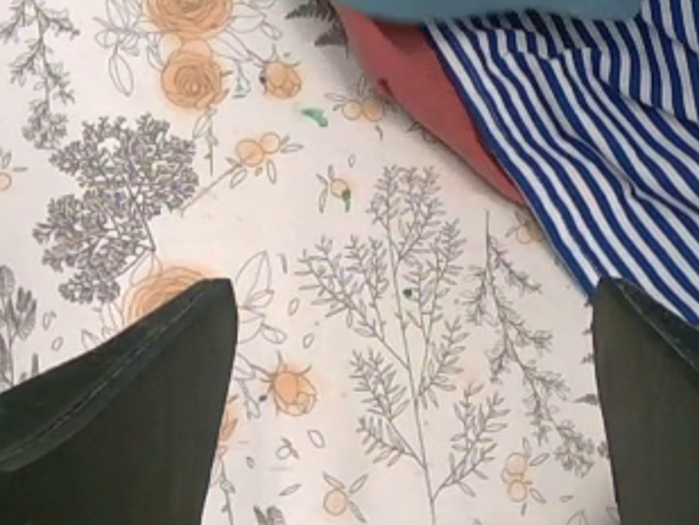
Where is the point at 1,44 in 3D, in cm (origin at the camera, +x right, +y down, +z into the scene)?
(-15.0, -9.5, 38.8)

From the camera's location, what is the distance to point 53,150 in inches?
14.94

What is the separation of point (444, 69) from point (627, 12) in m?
0.087

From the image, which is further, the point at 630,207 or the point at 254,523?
the point at 630,207

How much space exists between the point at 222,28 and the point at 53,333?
0.505ft

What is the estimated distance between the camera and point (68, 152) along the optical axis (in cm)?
38.0

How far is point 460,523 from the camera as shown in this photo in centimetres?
36.5

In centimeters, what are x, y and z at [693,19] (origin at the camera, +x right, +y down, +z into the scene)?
(14.5, -10.2, 35.6)

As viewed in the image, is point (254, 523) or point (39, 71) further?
point (39, 71)

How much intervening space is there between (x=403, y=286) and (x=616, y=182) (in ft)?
0.359

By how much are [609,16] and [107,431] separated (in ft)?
1.121

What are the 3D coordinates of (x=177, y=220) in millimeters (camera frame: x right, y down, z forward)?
(-72, -18, 380)

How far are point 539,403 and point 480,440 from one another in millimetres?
31

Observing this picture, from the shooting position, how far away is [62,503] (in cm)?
8.3

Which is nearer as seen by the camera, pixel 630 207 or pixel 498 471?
pixel 498 471

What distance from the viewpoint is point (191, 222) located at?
381 mm

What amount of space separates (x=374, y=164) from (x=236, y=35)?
3.45 inches

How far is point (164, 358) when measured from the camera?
112mm

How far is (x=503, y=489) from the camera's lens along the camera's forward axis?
372 mm

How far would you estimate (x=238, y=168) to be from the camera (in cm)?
39.1

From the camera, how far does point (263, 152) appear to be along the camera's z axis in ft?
1.294
